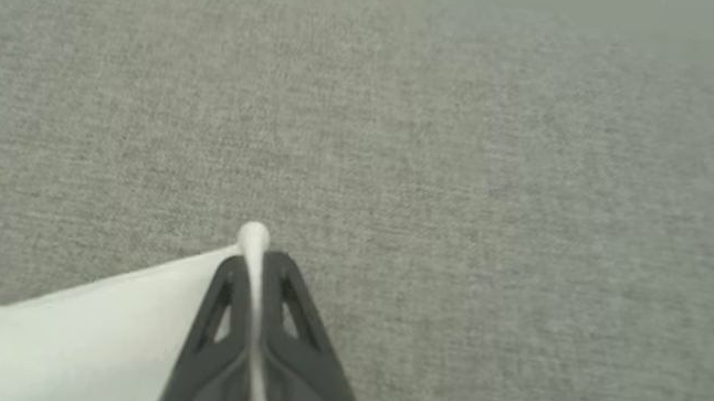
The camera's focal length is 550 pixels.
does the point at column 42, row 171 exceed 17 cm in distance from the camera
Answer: Nope.
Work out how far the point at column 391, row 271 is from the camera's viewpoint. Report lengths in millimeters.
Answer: 137
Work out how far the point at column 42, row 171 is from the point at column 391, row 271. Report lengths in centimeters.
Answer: 9.1
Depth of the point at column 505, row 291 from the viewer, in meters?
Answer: 0.142
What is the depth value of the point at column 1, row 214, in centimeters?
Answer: 11.7
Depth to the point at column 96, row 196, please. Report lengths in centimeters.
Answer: 12.7
